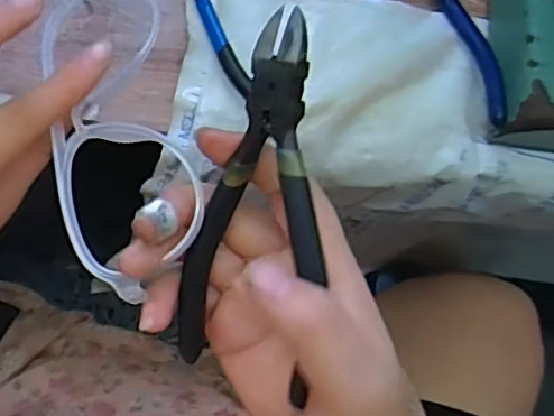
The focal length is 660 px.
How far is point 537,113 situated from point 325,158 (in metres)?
0.102

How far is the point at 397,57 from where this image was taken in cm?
35.7

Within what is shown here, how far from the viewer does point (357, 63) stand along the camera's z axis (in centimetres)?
35.2

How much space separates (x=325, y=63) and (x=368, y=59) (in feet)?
0.072

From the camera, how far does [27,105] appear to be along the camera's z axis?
0.234 m

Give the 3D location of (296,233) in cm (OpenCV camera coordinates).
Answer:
(0.5, 0.8, 21.6)

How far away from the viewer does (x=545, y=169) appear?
14.88 inches

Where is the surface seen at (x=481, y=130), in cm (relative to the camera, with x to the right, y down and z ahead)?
(10.5, -4.2, 37.1)

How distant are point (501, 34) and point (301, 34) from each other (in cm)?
19.7

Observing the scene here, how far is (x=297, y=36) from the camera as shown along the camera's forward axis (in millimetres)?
207

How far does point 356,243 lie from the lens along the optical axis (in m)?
0.617

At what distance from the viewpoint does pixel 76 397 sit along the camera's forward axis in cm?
44.4

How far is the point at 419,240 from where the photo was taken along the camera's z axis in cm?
65.3

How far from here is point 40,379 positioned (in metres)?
0.452

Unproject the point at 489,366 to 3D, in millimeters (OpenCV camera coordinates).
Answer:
(161, 121, 567)
